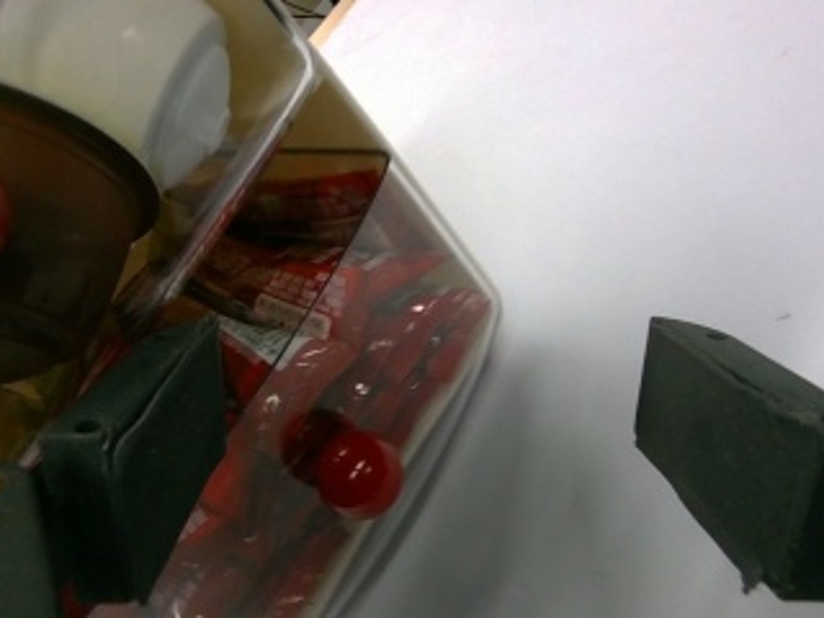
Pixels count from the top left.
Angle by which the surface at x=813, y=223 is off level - 0 deg
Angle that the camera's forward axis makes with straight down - 48 deg
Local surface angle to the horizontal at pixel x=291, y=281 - 5 deg
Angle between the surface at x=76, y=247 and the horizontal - 72 deg
